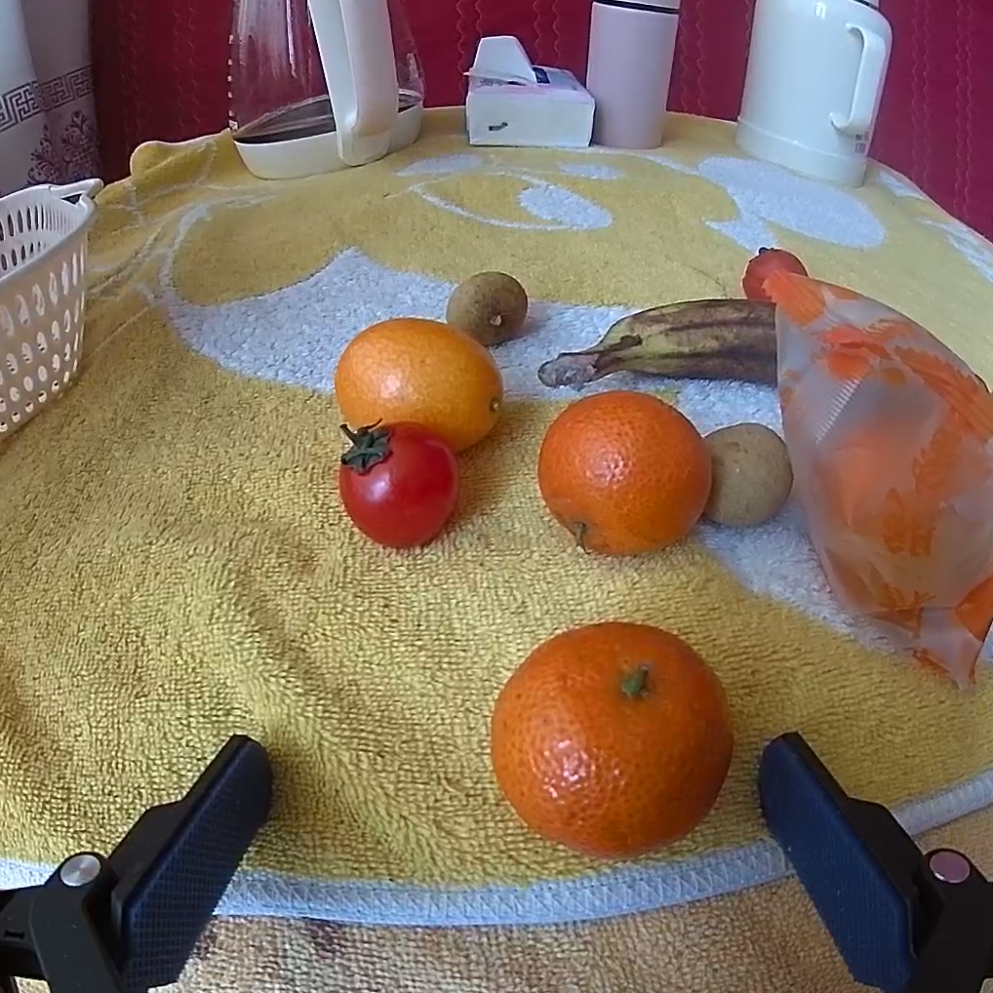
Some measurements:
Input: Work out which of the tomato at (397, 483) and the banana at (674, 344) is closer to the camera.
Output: The tomato.
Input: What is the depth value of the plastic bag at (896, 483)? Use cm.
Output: 8.9 centimetres.
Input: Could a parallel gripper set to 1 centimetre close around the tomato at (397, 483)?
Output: Nope.
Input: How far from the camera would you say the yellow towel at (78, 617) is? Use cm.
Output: 12.5 centimetres.
